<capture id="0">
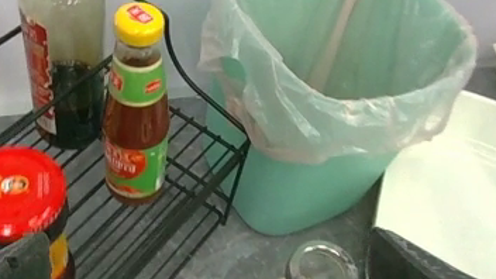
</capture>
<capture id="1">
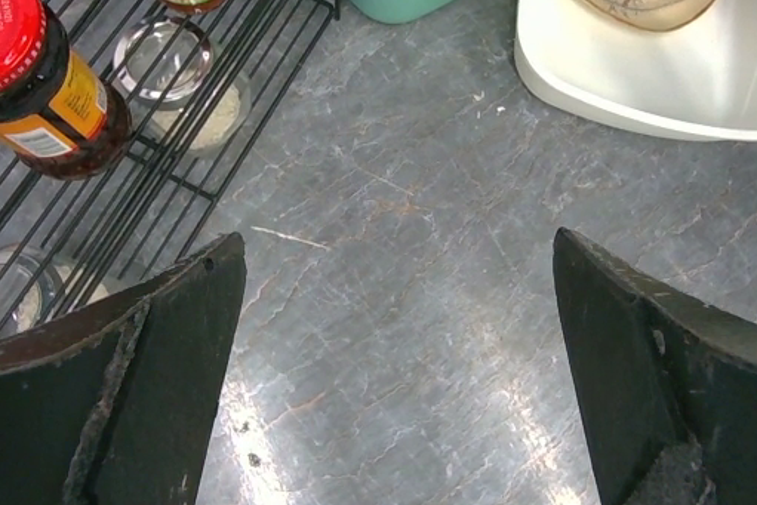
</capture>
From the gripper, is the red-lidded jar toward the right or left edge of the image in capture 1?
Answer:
left
